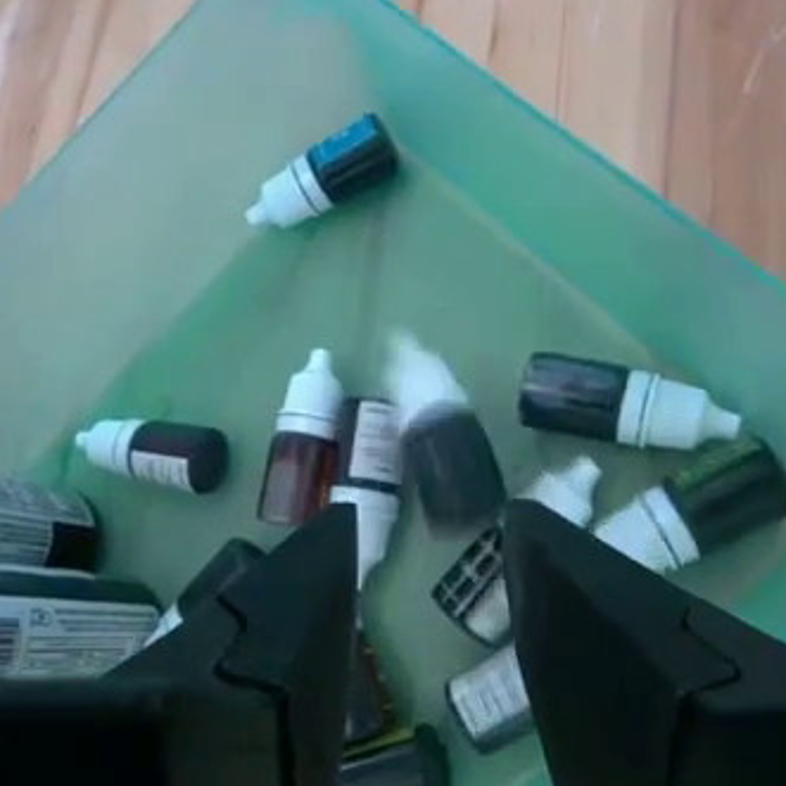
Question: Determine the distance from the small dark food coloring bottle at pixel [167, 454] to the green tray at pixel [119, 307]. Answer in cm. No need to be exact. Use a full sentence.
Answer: Taking depth into account, the small dark food coloring bottle at pixel [167, 454] and the green tray at pixel [119, 307] are 5 cm apart.

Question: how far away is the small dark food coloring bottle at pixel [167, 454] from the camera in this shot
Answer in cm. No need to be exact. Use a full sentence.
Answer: As far as I can tell, the small dark food coloring bottle at pixel [167, 454] is 21 cm from the camera.

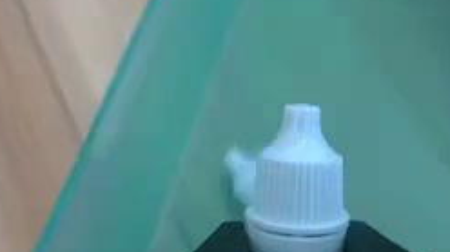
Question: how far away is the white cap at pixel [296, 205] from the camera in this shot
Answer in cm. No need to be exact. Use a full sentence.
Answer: As far as I can tell, the white cap at pixel [296, 205] is 9 cm from the camera.

